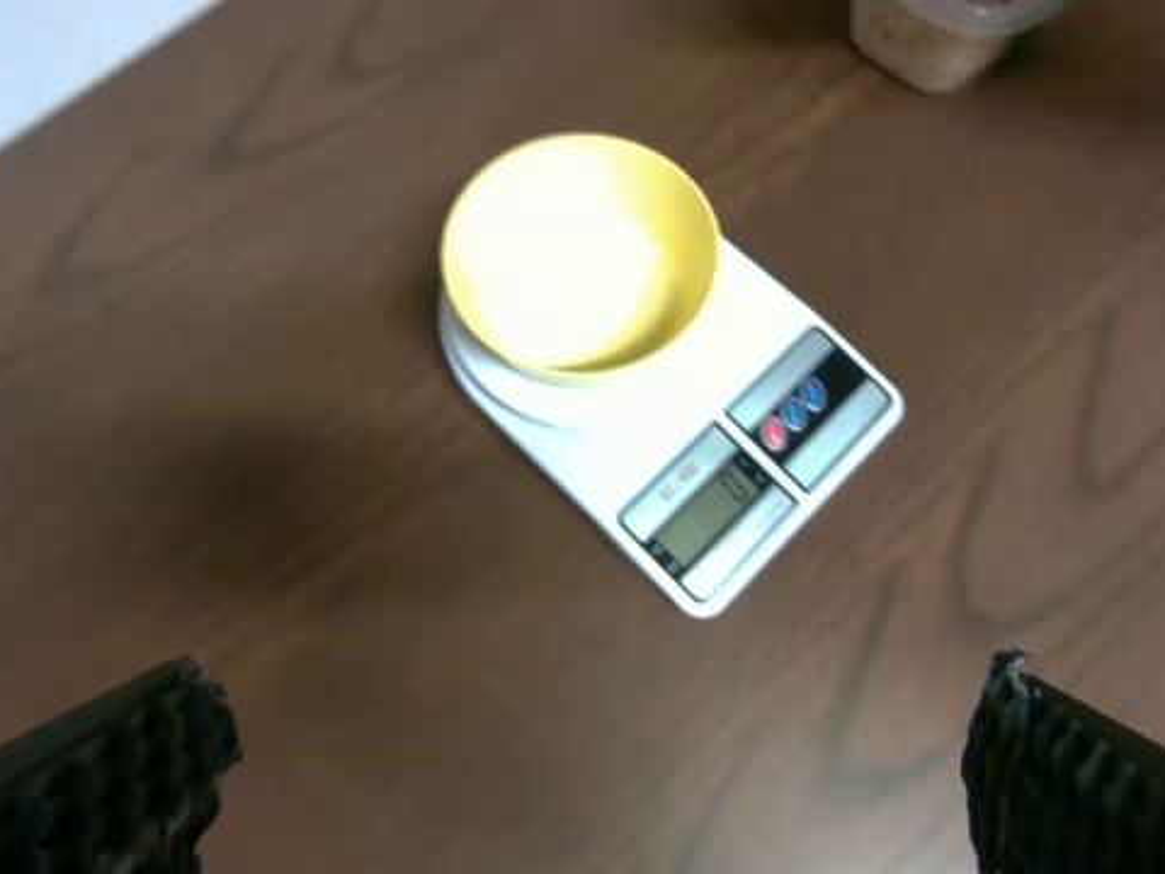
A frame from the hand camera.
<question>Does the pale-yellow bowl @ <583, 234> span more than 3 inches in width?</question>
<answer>yes</answer>
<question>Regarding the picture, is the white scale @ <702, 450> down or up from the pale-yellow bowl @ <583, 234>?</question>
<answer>down</answer>
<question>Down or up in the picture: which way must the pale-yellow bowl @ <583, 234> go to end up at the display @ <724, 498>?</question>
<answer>down</answer>
